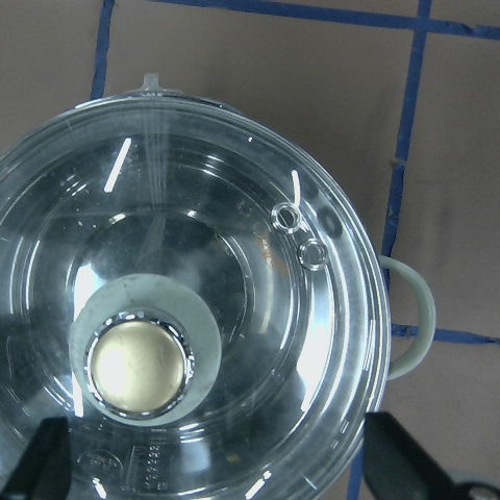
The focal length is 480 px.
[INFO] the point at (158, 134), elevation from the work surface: 4.7 in
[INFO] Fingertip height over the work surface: 9.1 in
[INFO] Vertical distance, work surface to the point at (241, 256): 2.2 in
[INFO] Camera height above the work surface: 15.2 in
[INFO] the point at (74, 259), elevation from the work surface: 2.4 in
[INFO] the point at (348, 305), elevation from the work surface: 4.9 in
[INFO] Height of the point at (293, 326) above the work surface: 3.0 in
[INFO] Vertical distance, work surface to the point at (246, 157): 4.8 in
